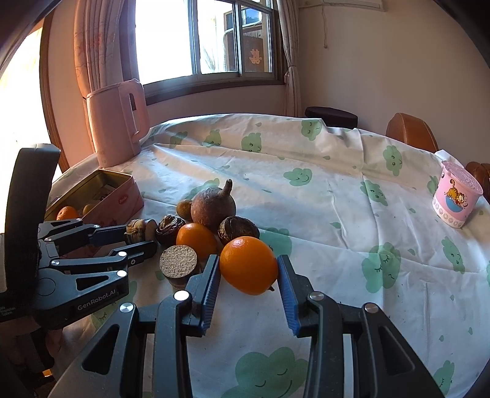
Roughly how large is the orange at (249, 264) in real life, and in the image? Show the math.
Physical span ≈ 3.6 cm
Opposite edges: (225, 245), (272, 283)
Span in the image = √((272 - 225)² + (283 - 245)²) = 60 px
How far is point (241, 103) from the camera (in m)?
1.56
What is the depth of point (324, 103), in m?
1.95
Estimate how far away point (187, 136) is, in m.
0.41
